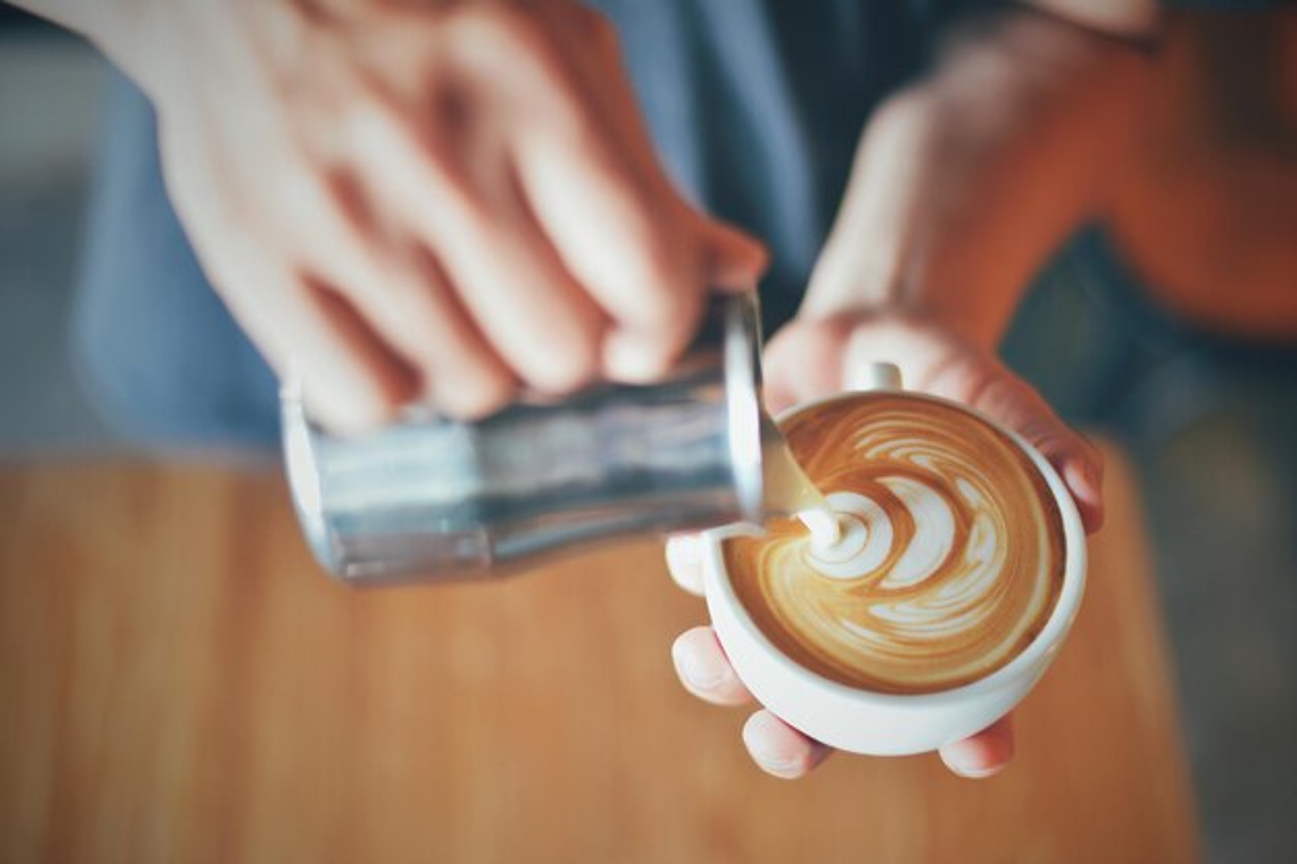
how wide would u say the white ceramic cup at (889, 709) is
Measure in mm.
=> 92mm or so.
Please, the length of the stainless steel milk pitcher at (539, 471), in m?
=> 0.12m end to end.
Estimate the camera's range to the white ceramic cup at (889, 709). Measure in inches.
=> I'd estimate 15in.
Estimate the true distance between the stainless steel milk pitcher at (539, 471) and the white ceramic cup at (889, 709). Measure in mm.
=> That's roughly 104mm.
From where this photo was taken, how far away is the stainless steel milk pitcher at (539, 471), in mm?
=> That's 413mm.
